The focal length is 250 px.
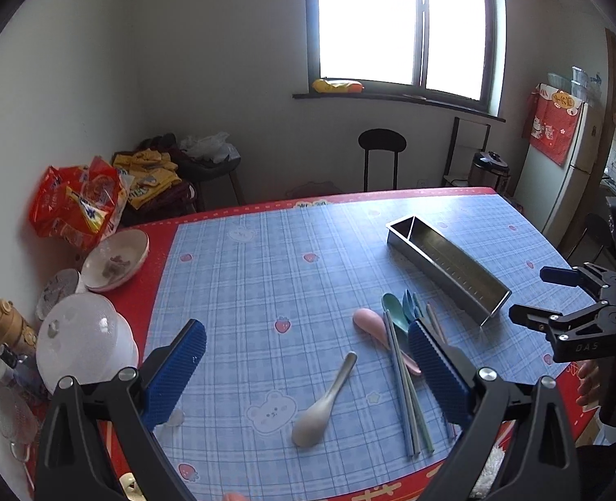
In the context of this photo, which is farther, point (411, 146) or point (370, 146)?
point (411, 146)

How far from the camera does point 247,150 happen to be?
1.196m

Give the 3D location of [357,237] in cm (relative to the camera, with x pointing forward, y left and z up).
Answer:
(54.4, -10.8, 2.9)

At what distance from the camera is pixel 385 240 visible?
0.534 m

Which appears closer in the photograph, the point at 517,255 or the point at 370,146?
the point at 517,255

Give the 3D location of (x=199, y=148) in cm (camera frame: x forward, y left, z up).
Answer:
(94.0, 45.7, 43.0)

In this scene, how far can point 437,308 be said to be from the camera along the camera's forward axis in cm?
39.5

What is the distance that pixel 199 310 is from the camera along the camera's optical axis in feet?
1.320

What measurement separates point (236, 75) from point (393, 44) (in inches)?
36.07

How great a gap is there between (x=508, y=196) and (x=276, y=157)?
187.9cm

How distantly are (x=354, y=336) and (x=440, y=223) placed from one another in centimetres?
39.5

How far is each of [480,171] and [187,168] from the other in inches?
62.00

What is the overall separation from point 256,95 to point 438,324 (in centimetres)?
118.7

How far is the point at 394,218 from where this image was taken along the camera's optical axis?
0.598 meters

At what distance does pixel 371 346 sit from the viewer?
13.84 inches

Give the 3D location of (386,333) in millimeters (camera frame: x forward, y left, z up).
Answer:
(351, -118, -124)

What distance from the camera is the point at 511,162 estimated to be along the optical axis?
5.066 feet

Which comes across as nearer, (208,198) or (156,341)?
(156,341)

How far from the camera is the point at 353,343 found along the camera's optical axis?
0.357m

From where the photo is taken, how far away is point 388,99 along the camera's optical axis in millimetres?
1139

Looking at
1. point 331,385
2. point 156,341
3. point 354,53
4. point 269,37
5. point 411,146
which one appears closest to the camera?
point 331,385

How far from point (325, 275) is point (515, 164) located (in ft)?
7.420

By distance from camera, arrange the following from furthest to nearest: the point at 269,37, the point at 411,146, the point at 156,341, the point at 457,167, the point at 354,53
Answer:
the point at 457,167 → the point at 411,146 → the point at 354,53 → the point at 269,37 → the point at 156,341
